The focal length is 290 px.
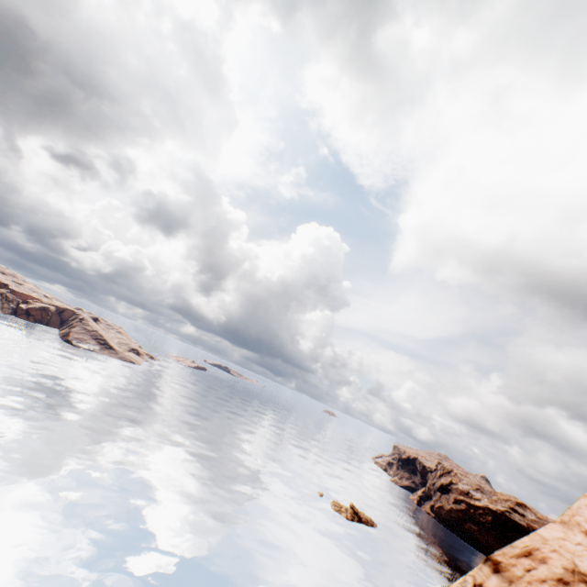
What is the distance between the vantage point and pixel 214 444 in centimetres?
7025

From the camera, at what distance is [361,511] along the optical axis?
6825 centimetres

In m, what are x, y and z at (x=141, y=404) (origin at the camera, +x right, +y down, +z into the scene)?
(-39.47, 28.97, 76.31)

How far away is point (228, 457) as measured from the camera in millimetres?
66250

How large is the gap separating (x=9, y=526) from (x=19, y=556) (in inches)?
155

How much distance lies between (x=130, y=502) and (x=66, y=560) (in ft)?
38.3

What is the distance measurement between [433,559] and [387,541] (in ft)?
34.0

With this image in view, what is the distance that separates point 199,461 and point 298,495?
22037 mm

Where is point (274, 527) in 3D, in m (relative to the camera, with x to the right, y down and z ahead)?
(-2.91, 36.25, 45.41)

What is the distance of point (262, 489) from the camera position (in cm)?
5725

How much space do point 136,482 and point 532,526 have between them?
279 ft

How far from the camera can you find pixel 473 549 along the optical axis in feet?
247

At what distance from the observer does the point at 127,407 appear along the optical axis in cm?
6969

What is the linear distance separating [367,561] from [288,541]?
14719 millimetres

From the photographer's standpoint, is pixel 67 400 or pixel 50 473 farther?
pixel 67 400

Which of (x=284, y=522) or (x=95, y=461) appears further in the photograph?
(x=284, y=522)

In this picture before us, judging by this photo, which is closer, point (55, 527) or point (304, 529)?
point (55, 527)

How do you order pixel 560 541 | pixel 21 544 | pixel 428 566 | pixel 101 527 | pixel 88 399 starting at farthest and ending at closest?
1. pixel 88 399
2. pixel 428 566
3. pixel 560 541
4. pixel 101 527
5. pixel 21 544

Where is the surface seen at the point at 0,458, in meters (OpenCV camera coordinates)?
(-34.76, 19.53, 34.81)

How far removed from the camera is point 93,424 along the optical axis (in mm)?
53750

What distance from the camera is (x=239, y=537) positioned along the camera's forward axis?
39188mm

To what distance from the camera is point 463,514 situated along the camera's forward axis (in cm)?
7938

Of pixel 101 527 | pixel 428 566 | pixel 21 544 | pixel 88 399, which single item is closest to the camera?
pixel 21 544
